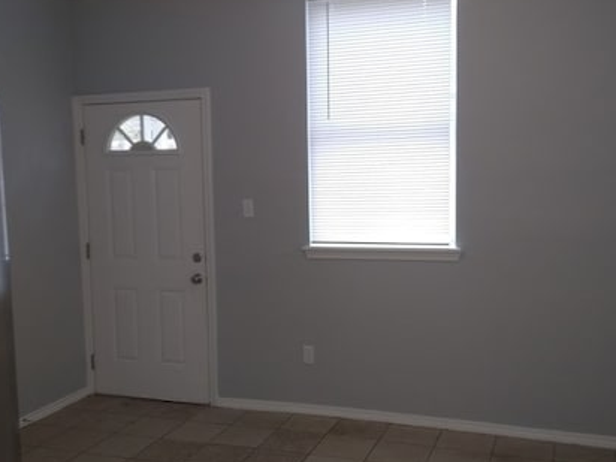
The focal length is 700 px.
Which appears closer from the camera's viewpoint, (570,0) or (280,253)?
(570,0)

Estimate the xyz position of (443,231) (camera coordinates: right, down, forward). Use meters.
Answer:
(0.76, 0.00, 3.95)

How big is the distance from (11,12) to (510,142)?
297 centimetres

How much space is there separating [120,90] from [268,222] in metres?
1.33

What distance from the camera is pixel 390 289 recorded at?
405cm

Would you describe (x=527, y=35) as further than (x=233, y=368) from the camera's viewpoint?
No

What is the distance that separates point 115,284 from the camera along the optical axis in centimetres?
468

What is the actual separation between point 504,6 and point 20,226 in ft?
9.90

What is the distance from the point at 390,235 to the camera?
13.3 feet

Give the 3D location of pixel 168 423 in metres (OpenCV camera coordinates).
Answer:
(-0.85, 1.17, 4.21)

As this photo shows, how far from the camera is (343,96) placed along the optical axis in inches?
161

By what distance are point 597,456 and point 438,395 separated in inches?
34.4

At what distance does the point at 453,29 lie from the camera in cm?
381

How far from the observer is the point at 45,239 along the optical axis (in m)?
4.35

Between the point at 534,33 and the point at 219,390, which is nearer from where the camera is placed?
the point at 534,33

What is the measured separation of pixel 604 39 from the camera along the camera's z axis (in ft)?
11.7

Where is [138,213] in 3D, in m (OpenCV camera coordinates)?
(-1.12, -0.12, 4.56)

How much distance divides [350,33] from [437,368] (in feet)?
6.53

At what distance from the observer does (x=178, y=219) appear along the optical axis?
4461mm

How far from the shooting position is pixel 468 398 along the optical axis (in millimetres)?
3965

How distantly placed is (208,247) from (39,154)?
1192 millimetres
